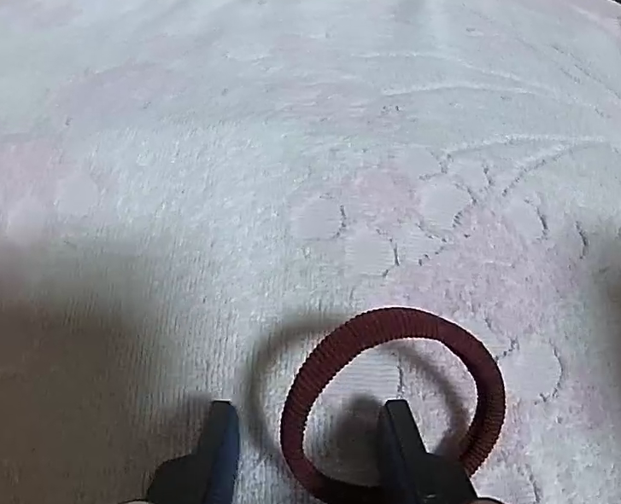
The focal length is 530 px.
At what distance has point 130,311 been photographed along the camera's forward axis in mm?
135

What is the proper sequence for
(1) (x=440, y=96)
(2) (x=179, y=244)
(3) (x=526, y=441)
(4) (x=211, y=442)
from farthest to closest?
(1) (x=440, y=96)
(2) (x=179, y=244)
(3) (x=526, y=441)
(4) (x=211, y=442)

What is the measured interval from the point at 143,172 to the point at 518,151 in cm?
14.6

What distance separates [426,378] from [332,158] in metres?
0.086

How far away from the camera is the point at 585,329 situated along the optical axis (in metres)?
0.146

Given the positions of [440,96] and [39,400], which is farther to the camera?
[440,96]

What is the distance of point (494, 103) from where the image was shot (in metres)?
0.229

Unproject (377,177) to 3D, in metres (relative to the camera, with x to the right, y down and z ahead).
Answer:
(0.023, -0.026, 0.178)

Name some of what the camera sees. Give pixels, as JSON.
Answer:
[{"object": "ring bangle", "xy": [317, 369]}]

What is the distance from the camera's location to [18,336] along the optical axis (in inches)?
4.94

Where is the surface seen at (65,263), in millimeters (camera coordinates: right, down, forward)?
(-72, 3, 142)

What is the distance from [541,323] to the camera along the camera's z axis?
0.480 feet

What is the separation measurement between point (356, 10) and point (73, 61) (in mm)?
164

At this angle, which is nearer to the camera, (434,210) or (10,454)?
(10,454)

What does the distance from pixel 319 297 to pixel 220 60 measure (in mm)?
137

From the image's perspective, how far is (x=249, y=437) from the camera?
11.7cm

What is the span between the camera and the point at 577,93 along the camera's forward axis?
0.852ft

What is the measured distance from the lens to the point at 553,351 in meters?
0.140
